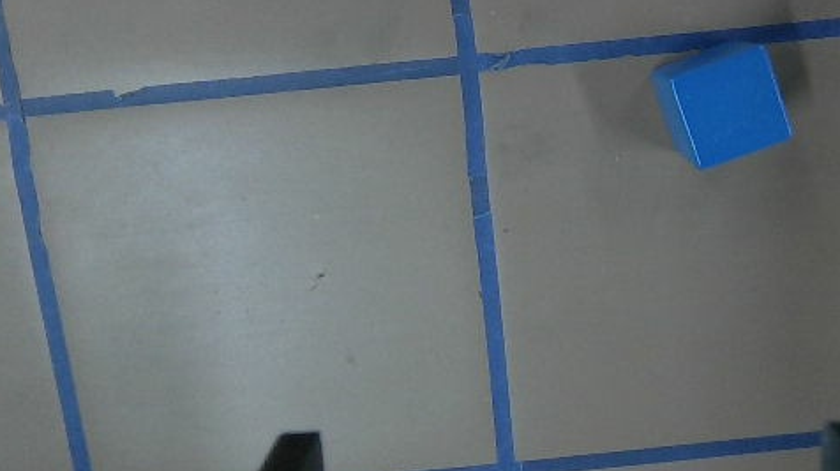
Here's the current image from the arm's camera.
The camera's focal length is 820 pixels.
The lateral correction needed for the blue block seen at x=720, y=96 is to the right.
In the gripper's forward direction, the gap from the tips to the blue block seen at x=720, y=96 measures 24.4cm.
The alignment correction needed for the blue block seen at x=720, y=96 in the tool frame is 9.1cm to the right and 5.7cm up.
